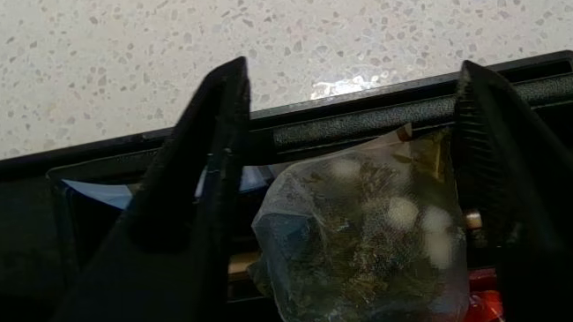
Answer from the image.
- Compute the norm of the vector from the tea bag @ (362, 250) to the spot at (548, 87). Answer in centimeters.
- 5.9 cm
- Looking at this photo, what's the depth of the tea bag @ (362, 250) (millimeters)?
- 124 mm
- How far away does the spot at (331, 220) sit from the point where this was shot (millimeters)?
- 123 mm
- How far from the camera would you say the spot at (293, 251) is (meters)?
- 0.122 m
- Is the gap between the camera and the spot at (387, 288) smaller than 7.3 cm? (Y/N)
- N
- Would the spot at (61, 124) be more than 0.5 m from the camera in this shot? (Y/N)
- N
